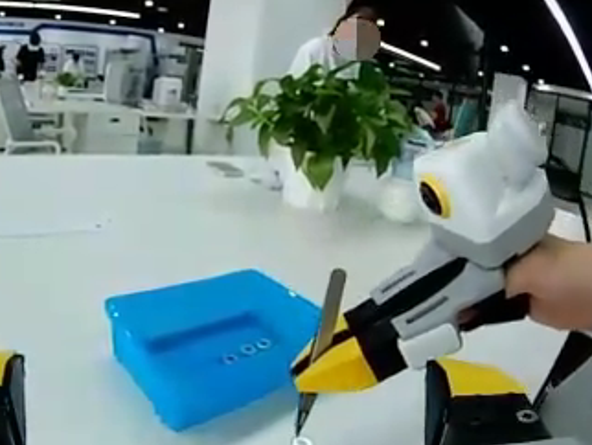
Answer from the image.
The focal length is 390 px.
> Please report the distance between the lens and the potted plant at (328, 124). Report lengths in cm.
68.4 centimetres
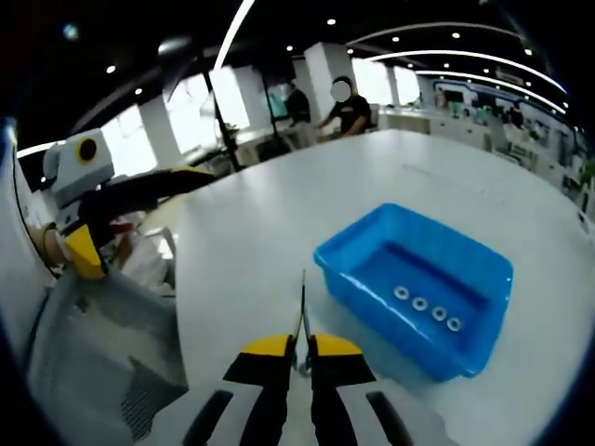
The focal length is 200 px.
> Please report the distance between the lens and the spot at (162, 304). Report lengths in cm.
20.7 centimetres
